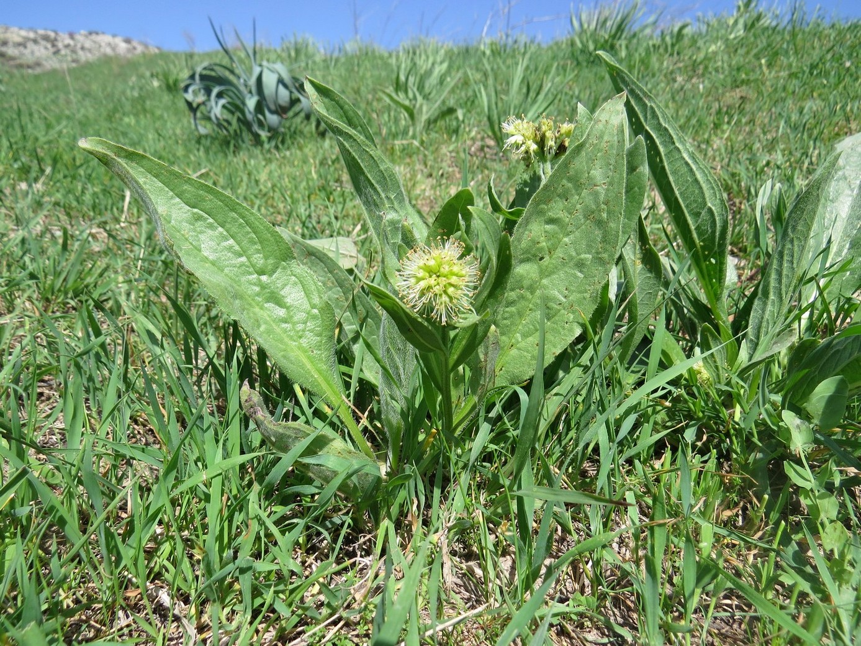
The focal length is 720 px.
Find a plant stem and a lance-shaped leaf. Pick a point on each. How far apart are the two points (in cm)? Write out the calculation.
Plant stem: pixel (447, 386), depth ≈ 37.4 cm
Lance-shaped leaf: pixel (239, 269), depth ≈ 41.1 cm
Offset across the image ≈ 13.3 cm
Depth offset = 41.1 - 37.4 = 3.7 cm
Straight-line distance = sqrt(offset across the image^2 + depth offset^2) = sqrt(13.3^2 + 3.7^2) = 13.8 cm
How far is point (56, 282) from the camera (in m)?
0.59
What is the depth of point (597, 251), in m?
0.39
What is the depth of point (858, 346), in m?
0.37
